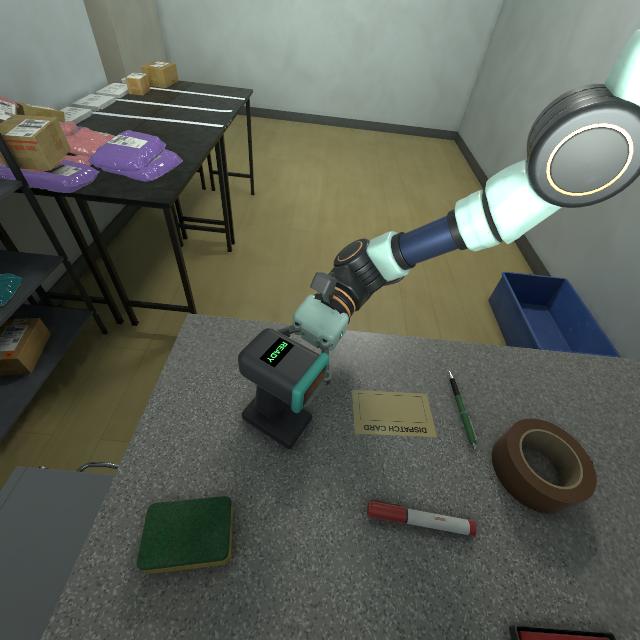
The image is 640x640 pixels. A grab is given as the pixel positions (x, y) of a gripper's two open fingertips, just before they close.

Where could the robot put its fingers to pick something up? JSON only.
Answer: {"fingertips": [[444, 402], [474, 402]]}

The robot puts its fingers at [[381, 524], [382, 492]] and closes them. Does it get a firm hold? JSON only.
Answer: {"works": false, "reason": "off_balance"}

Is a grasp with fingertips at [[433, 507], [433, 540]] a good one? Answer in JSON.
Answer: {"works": true}

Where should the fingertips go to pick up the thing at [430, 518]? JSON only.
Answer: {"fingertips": [[418, 503], [420, 537]]}

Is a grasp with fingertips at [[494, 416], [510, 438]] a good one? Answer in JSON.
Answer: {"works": false, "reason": "finger_hits_object"}

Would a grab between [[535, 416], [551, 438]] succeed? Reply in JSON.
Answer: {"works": false, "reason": "finger_hits_object"}

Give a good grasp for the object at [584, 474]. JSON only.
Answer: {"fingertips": [[551, 478], [579, 519]]}

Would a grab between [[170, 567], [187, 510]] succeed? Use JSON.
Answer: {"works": false, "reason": "too_narrow"}

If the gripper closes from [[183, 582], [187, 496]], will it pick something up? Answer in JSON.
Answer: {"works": true}

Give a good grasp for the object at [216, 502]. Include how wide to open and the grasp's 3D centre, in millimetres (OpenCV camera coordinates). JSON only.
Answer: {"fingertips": [[185, 581], [195, 495]], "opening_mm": 88, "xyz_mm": [-152, 253, 403]}

